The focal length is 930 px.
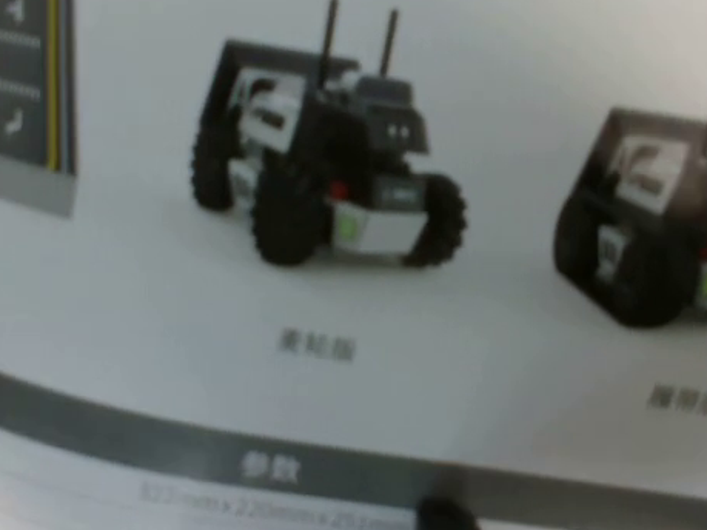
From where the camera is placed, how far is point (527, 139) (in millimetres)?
127

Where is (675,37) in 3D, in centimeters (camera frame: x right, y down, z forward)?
(4.1, -2.9, 12.4)

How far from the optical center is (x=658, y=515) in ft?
0.429

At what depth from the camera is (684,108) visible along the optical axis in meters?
0.124

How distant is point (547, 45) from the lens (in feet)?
0.413

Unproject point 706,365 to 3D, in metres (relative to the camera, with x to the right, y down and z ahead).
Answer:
(0.047, 0.014, 0.127)

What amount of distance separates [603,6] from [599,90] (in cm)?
1.0

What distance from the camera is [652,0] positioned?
4.89 inches

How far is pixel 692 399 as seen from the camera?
0.128 metres

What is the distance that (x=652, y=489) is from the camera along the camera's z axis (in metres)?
0.130

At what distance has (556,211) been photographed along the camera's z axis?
0.128 m

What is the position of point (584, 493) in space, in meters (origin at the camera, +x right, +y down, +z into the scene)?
(0.032, 0.032, 0.131)

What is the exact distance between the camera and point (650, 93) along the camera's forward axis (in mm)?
125
